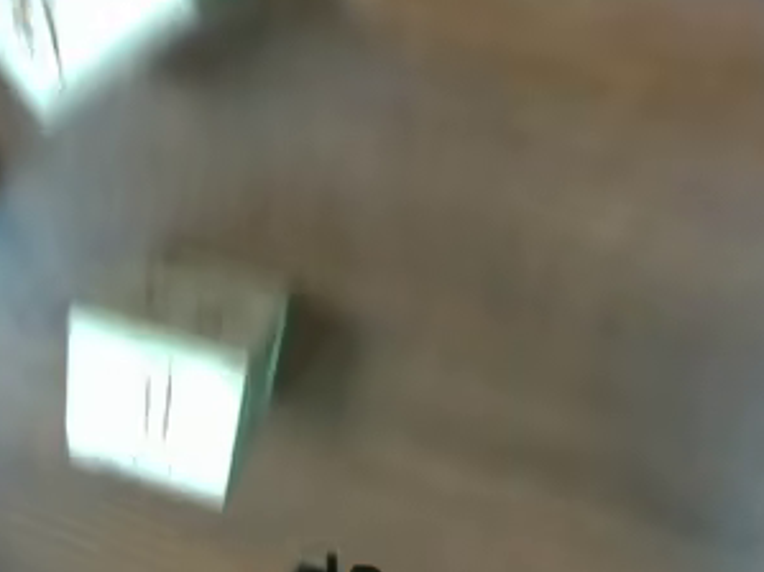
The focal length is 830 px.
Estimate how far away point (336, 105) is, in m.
0.137
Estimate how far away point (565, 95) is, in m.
0.128
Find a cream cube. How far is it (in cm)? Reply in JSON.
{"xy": [177, 338], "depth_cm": 13.0}
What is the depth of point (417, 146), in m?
0.137
